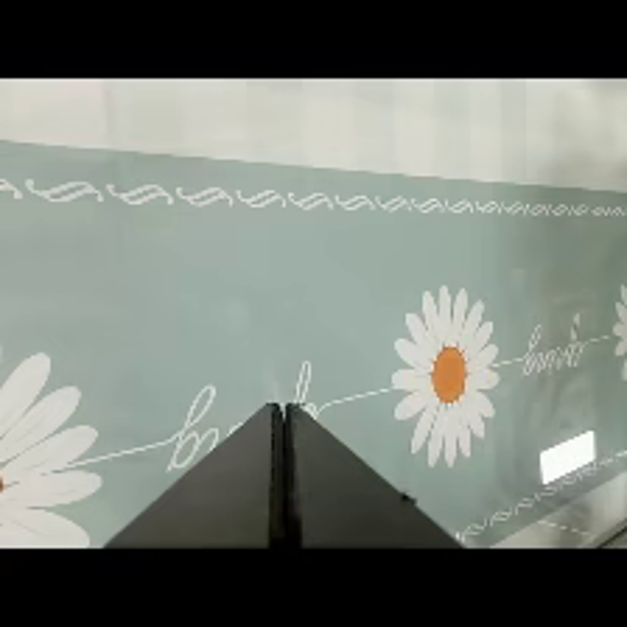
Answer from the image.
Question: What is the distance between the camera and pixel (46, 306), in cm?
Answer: 27

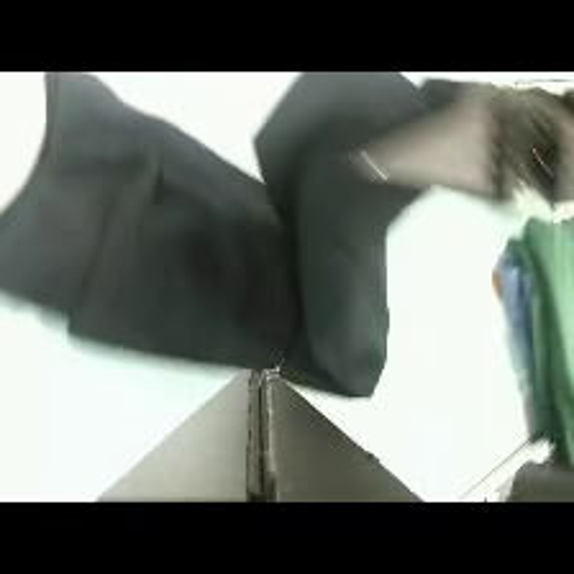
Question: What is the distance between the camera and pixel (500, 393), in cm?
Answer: 68

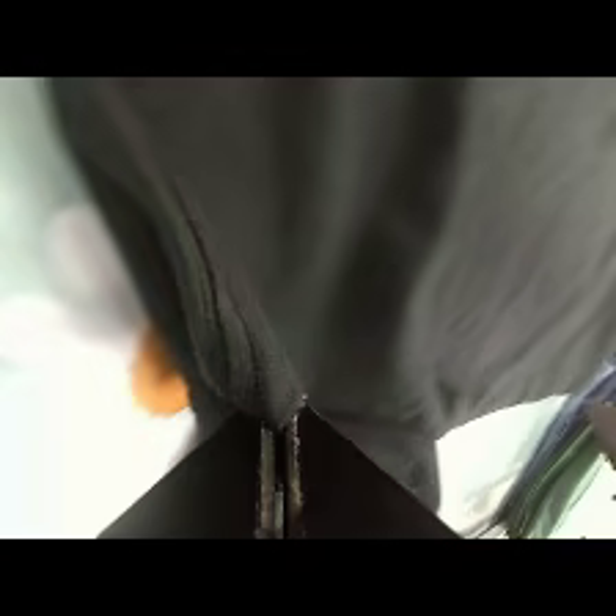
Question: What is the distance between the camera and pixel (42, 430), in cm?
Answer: 15

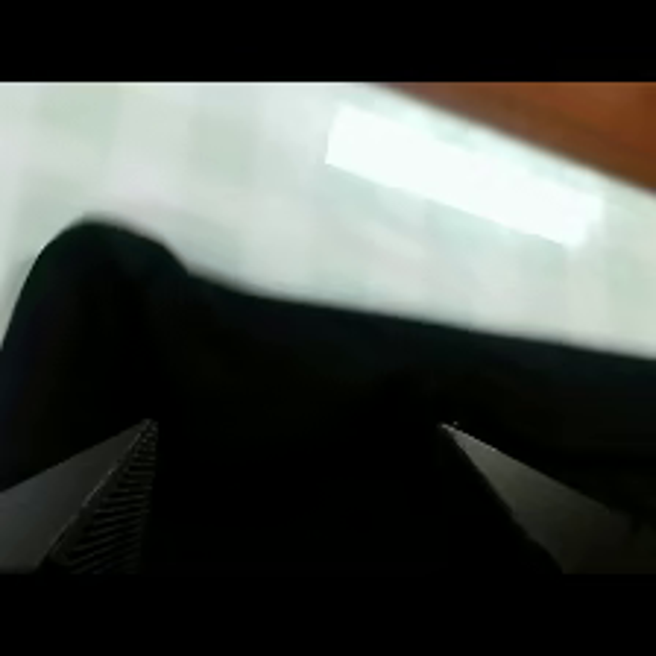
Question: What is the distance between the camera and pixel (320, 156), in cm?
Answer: 40

